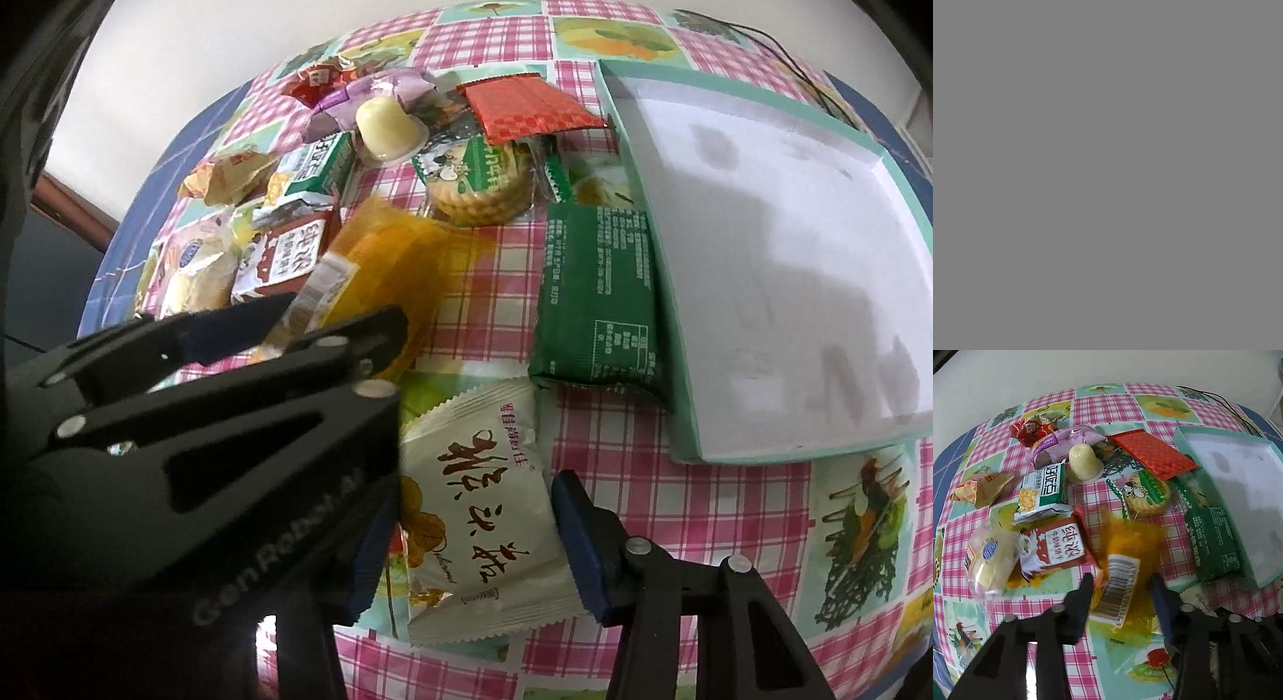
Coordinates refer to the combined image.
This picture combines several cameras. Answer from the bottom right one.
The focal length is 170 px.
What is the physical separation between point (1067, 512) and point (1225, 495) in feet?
0.647

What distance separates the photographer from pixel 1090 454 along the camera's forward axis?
17.0 centimetres

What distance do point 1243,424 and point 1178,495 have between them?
35.7 centimetres

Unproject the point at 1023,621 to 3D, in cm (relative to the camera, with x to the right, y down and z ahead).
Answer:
(-4.4, 4.8, 6.6)

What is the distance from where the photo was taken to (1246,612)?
117mm

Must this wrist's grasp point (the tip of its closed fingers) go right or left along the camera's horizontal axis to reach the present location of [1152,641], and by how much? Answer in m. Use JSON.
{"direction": "right", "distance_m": 0.029}

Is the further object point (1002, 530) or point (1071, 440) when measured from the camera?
point (1071, 440)

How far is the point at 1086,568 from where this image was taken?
0.152m

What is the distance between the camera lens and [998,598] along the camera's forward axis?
14.3 centimetres

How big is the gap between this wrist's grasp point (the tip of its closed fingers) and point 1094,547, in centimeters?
4.5

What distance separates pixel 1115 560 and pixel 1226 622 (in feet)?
0.263

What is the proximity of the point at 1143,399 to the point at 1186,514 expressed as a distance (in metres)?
0.279

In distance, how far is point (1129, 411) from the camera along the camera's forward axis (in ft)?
0.815

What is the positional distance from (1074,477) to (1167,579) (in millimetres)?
152

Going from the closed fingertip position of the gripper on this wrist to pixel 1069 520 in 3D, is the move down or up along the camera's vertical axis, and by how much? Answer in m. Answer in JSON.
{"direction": "up", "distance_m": 0.047}

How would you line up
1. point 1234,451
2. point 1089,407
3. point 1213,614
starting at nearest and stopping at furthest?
point 1213,614
point 1234,451
point 1089,407

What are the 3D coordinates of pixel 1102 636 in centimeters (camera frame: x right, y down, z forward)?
(-0.7, 9.9, 12.4)

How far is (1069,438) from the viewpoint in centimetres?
18.3

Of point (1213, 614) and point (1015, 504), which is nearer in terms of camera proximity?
point (1213, 614)

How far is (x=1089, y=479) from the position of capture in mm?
191

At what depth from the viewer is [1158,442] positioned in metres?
0.190

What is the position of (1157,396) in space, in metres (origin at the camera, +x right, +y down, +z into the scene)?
(0.103, -0.294, 0.278)

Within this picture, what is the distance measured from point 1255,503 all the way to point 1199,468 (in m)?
0.107

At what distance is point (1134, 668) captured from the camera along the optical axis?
107 millimetres

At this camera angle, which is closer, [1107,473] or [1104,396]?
[1107,473]

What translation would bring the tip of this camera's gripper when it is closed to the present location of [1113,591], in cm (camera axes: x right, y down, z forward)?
(-0.7, 0.1, -2.4)

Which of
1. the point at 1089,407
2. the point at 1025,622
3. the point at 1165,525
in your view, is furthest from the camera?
the point at 1089,407
